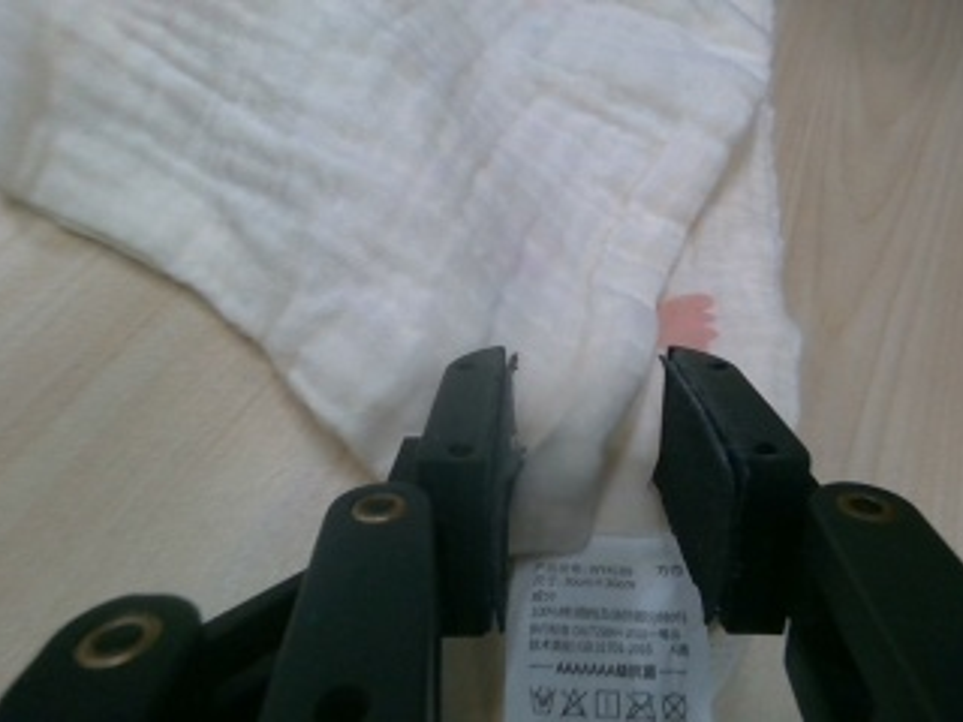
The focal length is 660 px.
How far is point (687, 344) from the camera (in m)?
0.121
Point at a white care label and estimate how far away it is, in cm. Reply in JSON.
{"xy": [603, 639], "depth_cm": 7.8}
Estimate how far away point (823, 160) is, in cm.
17.7
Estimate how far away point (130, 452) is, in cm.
10.6
